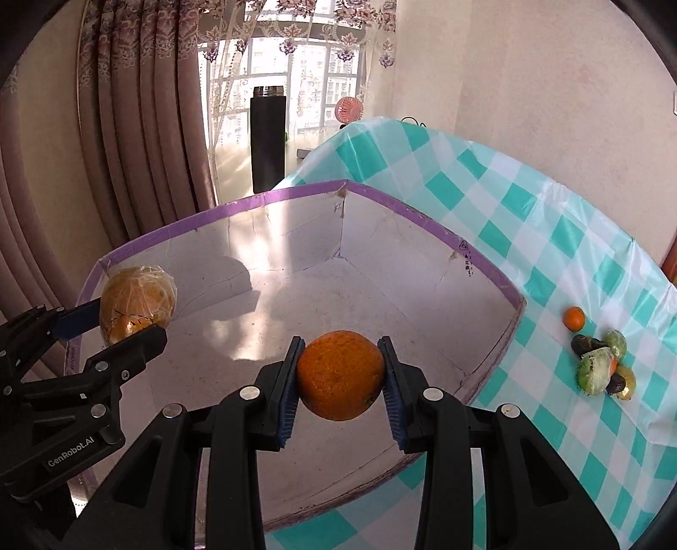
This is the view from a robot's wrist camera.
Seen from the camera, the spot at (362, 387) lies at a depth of 9.2 cm.
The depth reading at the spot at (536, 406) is 21.0 cm.
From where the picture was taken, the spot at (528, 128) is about 61.7 cm away.
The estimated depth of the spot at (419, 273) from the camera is 27.1 cm.
